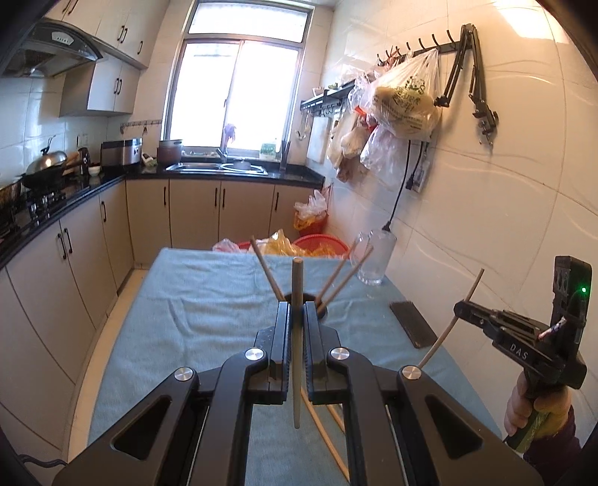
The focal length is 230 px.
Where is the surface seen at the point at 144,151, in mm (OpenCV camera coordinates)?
(-1351, -866, 1575)

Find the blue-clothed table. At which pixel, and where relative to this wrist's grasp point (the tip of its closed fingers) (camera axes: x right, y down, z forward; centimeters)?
[205, 299], offset (-20.2, 7.6, 34.3)

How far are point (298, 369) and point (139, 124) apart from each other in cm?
225.7

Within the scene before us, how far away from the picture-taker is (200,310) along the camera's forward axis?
0.44 metres

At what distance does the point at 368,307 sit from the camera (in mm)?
556

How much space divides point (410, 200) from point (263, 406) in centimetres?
77.9

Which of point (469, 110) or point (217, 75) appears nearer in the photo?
point (469, 110)

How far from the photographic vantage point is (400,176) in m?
0.77

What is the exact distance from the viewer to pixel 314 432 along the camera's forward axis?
10.05 inches

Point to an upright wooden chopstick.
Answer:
(298, 276)

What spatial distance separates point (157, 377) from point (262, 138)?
2.03 meters

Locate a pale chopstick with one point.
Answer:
[446, 332]

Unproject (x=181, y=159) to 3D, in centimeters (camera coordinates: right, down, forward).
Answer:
(-100.6, -77.7, 171.1)

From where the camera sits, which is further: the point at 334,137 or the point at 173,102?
the point at 173,102

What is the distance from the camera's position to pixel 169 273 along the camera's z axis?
519mm

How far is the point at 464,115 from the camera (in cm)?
46.9

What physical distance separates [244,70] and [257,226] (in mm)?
1447

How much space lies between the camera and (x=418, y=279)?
0.71 metres

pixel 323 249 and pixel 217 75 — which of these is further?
pixel 217 75

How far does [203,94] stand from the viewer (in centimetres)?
158.9

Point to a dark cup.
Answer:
(323, 313)
